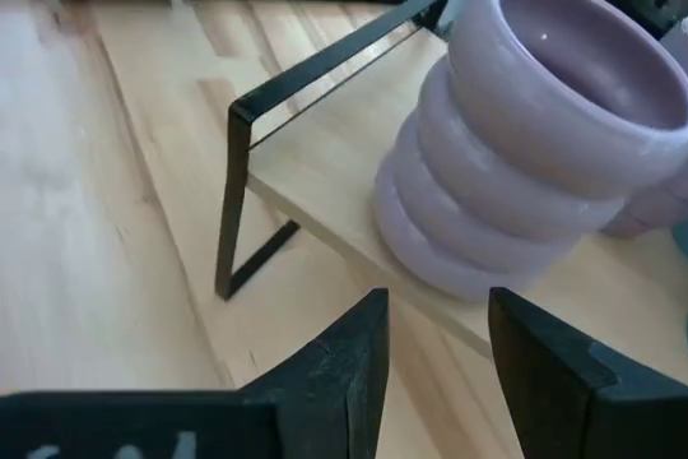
Check whether the lavender ribbed mug seen at [553, 123] lies right of the TCP. (Y/N)
=> Y.
Would moving the gripper 9 mm in its pointing direction leave it still before the lavender ribbed mug seen at [553, 123]? (Y/N)
=> Y.
In its own camera frame, must the tool tip rise or drop to point straight at the lavender ribbed mug seen at [553, 123]?
=> up
